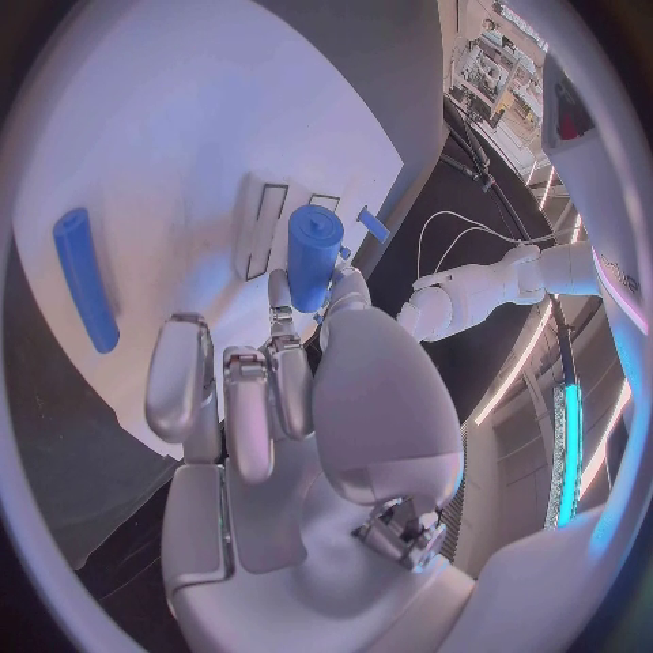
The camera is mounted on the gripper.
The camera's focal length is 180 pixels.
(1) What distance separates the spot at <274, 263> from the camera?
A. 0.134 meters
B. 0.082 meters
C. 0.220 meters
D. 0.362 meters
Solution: A
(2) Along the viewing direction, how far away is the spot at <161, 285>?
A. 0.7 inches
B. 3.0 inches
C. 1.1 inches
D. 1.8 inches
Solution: B
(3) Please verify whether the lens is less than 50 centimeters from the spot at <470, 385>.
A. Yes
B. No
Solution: B
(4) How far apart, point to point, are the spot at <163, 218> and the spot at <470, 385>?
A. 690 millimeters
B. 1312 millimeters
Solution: B
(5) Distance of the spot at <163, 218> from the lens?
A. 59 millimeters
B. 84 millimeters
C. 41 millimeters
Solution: A
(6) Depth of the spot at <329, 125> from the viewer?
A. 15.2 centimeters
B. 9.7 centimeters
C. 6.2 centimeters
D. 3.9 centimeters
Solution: B
